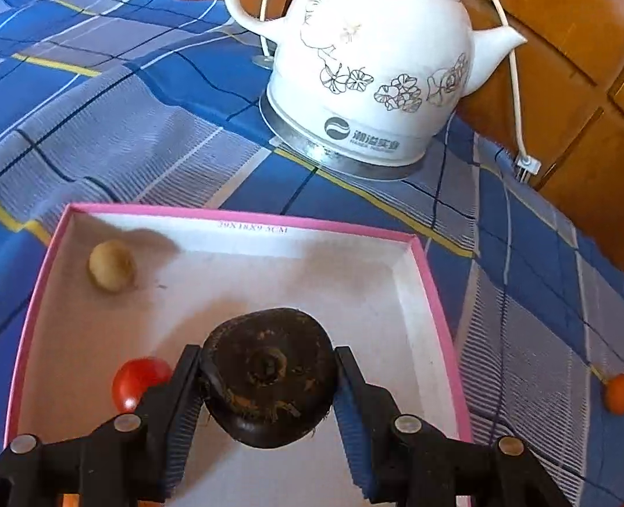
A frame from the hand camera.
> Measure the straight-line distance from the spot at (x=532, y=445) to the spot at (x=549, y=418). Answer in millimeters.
33mm.
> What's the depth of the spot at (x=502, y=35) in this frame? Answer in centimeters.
21.8cm.
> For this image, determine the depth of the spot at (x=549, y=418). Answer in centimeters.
19.6cm.
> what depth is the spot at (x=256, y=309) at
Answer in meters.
0.173m.
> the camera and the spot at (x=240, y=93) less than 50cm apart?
Yes.
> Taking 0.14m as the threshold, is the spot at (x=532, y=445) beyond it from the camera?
Yes.
